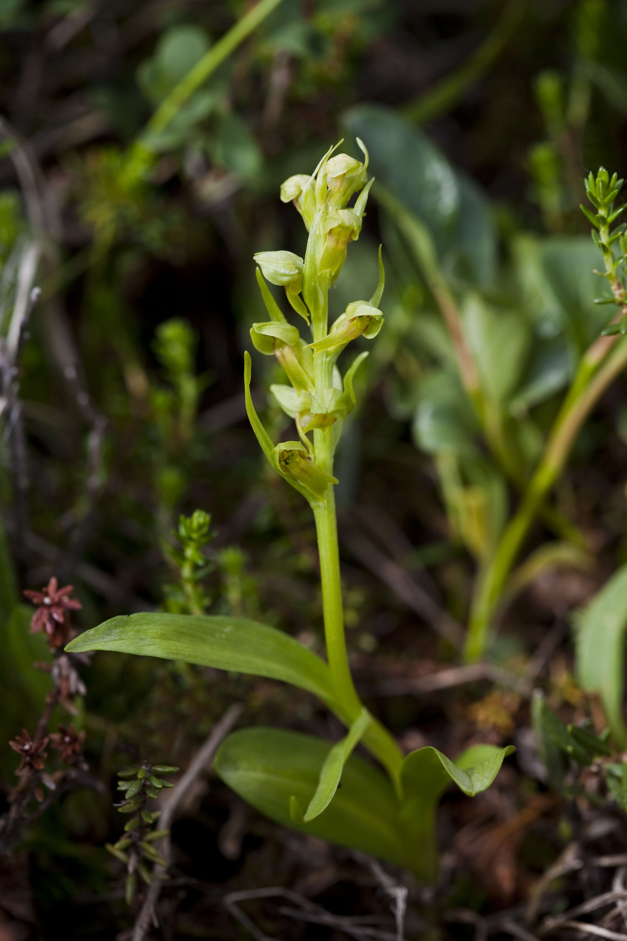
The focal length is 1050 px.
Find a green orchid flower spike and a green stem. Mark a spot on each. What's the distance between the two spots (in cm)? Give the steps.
Green orchid flower spike: pixel (259, 648), depth ≈ 16.9 cm
Green stem: pixel (334, 576), depth ≈ 17.0 cm
Difference across the image ≈ 1.7 cm
Depth difference = 17.0 − 16.9 = 0.1 cm
Distance = √(difference across the image² + depth difference²) = √(1.7² + 0.1²) = 1.7 cm
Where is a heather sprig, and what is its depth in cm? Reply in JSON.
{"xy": [139, 823], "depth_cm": 16.9}
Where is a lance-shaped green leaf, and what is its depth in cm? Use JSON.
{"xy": [212, 646], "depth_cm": 16.5}
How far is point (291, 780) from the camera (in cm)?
17.9
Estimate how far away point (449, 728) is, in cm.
24.2
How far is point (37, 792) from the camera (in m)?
0.175
